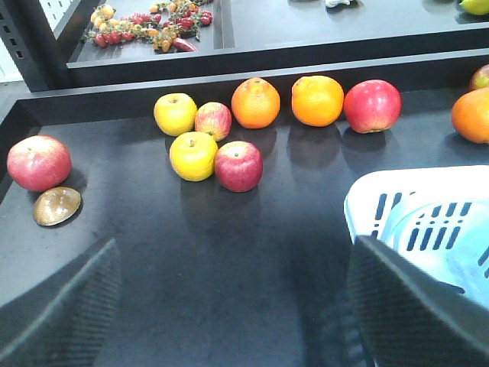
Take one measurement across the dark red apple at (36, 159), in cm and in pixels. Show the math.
True size: about 9.0 cm
Opposite edges: (26, 138), (51, 188)
Size in the image = sqrt((51 - 26)^2 + (188 - 138)^2) = 56 px
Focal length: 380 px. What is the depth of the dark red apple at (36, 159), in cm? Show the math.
Depth = focal length * true size / size in the image = 380 * 9.0 / 56 = 61.1 cm
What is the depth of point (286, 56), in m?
0.818
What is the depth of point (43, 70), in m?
0.741
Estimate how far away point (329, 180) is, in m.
0.617
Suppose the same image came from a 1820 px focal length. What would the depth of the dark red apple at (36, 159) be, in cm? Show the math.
Depth = focal length * true size / size in the image = 1820 * 9.0 / 56 = 292.5 cm
